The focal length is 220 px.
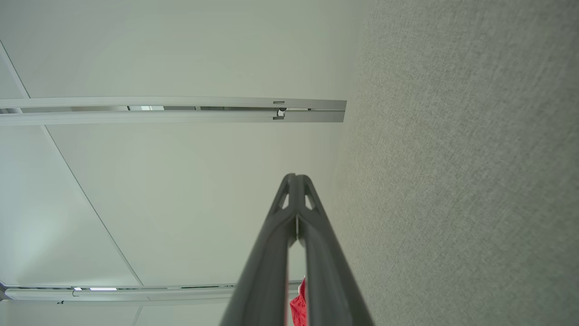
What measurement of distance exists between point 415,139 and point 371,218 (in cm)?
12.5

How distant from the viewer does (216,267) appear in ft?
3.50

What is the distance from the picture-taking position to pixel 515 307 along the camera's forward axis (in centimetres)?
11.5

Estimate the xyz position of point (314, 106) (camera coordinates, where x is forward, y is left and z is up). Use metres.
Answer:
(0.719, -0.080, 0.178)

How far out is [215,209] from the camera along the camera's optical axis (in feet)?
2.88

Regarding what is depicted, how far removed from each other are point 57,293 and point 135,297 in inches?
14.98

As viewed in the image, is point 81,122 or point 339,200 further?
point 81,122

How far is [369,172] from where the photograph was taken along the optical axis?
0.29m

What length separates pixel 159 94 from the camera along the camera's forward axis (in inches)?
26.59

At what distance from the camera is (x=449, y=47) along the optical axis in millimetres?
157

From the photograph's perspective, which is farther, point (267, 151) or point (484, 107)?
point (267, 151)

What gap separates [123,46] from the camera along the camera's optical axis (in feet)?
1.97

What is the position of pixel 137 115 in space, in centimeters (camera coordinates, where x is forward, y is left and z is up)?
(65.8, 45.1, 13.7)

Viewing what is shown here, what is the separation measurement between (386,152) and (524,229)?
14.2cm

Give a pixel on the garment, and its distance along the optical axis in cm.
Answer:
(298, 308), 58.6 cm

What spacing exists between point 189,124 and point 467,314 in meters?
0.73

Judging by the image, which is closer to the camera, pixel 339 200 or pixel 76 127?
pixel 339 200

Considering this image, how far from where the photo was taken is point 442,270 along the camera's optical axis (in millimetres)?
167
